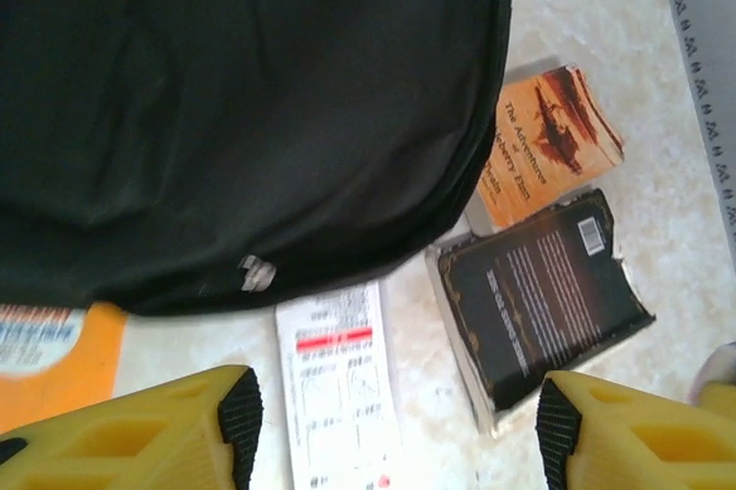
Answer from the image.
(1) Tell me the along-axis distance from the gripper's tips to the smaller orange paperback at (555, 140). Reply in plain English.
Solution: Measured along the approach axis, the fingertips are short of the smaller orange paperback at (555, 140) by 0.346 m.
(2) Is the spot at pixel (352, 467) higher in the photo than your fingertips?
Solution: Nope.
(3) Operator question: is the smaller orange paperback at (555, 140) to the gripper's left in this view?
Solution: nope
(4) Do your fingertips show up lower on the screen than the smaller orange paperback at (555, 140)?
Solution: Yep.
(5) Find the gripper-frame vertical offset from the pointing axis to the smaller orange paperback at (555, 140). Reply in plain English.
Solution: For the arm to point straight at the smaller orange paperback at (555, 140), its up/down shift in the gripper's own frame is 0.060 m down.
